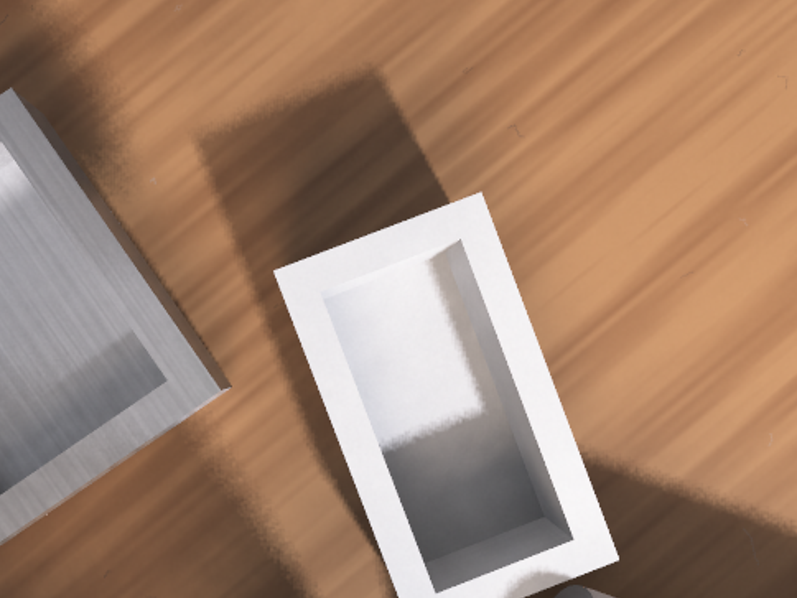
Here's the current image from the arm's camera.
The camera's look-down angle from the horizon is 84°.
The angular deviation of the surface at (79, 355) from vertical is 90°.
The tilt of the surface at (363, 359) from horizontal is 0°.
